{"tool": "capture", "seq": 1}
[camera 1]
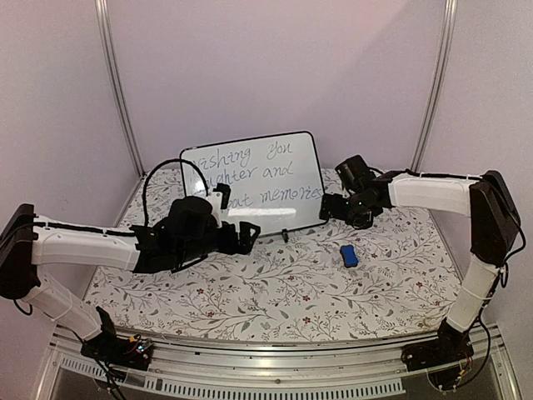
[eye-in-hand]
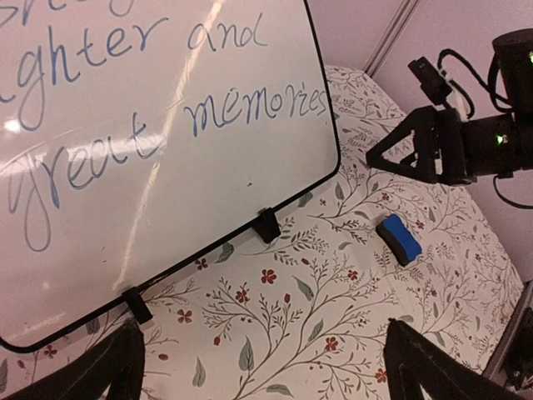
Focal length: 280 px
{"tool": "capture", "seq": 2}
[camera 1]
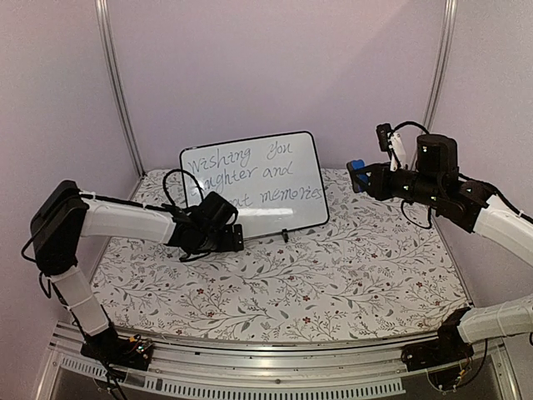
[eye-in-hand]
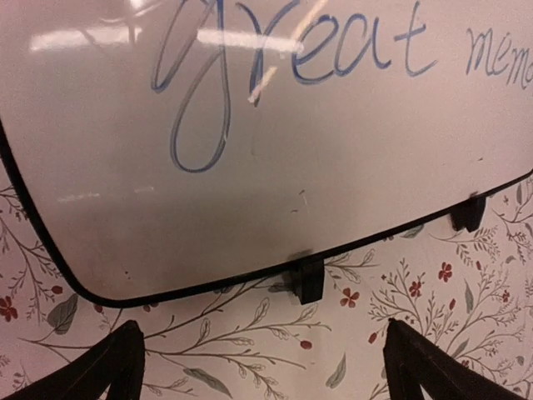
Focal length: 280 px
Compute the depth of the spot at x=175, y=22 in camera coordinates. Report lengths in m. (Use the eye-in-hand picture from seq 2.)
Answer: 0.076 m from the camera.
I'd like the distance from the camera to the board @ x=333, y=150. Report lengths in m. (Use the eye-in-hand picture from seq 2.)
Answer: I'd estimate 0.119 m.
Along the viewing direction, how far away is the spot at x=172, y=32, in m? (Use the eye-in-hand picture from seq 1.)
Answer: It's roughly 0.200 m from the lens.
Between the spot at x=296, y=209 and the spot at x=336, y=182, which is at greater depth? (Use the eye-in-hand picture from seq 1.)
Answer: I think the spot at x=336, y=182.
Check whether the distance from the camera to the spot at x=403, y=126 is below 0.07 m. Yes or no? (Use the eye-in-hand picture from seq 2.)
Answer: No
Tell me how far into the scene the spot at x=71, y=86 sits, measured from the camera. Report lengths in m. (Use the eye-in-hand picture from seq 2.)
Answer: 0.074 m, roughly.
